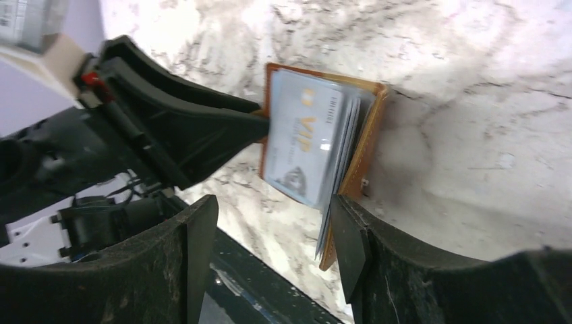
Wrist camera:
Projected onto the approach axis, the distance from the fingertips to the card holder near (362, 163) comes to 4.0 centimetres.
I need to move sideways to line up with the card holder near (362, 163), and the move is 5.6 centimetres to the right.
